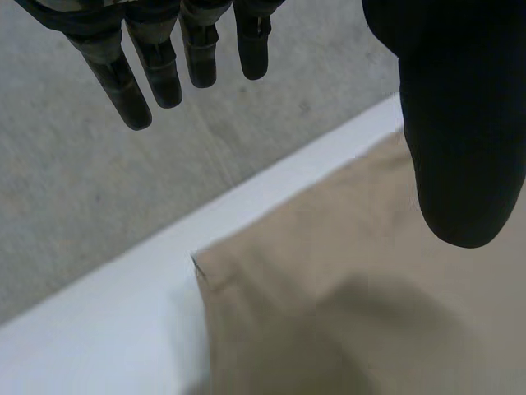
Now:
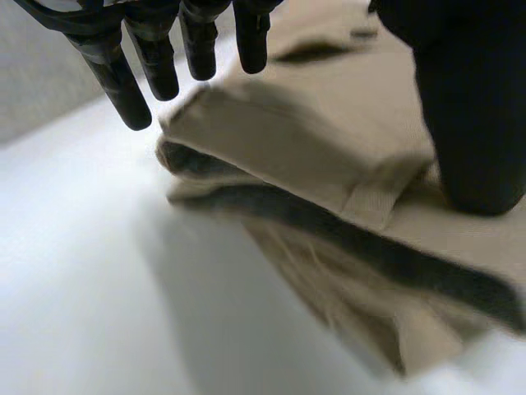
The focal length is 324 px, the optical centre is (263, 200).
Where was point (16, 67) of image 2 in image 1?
[154, 177]
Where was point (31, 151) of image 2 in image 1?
[167, 249]
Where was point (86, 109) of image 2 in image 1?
[206, 208]
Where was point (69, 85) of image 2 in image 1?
[192, 188]
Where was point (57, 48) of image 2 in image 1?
[185, 159]
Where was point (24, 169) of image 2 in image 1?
[167, 267]
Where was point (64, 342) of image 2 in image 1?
out of view
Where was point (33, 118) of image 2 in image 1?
[161, 219]
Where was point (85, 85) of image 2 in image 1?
[204, 187]
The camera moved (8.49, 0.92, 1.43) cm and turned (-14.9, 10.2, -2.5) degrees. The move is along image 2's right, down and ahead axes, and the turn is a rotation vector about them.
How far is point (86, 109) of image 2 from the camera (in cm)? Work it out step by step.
In image 1: (206, 208)
Lens distortion: small
With the camera's turn undone = (206, 208) rotated by (14.9, -10.2, 2.5) degrees = (143, 116)
Parallax in x = 143 - 86 = 57 px
Pixels from centre = 143 - 263 = -120 px
Depth = (focal length × move right - pixels from centre × move ahead) / parallax = (324 × 8.49 - (-120) × 1.43) / 57 = (2750.76 - (-171.6)) / 57 = 2922.36 / 57 = 51.3 cm
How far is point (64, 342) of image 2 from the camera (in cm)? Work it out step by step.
In image 1: out of view, so can't triangulate
Estimated depth ≈ 15.8 cm
